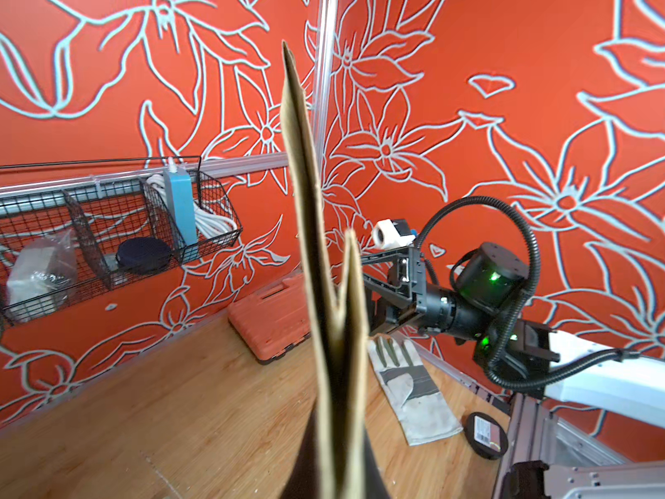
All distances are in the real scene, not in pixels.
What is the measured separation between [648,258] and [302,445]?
26.61 inches

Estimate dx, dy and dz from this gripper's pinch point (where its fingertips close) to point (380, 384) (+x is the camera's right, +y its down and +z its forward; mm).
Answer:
(102, 221, 508)

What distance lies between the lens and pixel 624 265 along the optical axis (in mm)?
494

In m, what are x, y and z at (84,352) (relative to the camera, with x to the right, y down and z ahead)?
(-0.481, 0.187, 0.555)

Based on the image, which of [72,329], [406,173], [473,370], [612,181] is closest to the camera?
[612,181]

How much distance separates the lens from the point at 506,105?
54.5 cm

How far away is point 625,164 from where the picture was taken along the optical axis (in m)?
0.453

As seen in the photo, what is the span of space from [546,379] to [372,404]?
34.2 cm

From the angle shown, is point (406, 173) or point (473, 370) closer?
point (473, 370)

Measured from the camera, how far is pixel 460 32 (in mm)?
560

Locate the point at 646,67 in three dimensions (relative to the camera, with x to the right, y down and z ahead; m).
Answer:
(0.473, -0.257, 0.406)

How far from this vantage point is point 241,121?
60.7 cm

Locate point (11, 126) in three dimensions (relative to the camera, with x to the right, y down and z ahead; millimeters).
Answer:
(-412, -148, 359)

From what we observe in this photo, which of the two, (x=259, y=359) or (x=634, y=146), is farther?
(x=259, y=359)

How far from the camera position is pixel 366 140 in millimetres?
784

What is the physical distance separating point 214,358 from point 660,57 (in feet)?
3.014

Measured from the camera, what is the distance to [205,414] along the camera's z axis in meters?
0.533

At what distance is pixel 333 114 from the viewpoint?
0.826 m

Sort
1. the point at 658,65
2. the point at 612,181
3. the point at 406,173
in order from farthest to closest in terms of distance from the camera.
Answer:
1. the point at 406,173
2. the point at 612,181
3. the point at 658,65

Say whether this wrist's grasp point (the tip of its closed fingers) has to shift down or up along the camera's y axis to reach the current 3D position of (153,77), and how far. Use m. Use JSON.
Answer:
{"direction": "up", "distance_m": 0.310}

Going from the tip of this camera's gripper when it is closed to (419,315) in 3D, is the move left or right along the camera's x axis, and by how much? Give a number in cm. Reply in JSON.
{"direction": "right", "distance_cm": 10.3}

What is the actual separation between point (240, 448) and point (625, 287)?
73.8 cm

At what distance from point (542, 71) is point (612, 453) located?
0.680 m

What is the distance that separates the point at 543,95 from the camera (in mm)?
500

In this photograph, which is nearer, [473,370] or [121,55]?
[121,55]

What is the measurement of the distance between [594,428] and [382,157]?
71.4cm

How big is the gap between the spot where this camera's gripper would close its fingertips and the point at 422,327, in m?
0.276
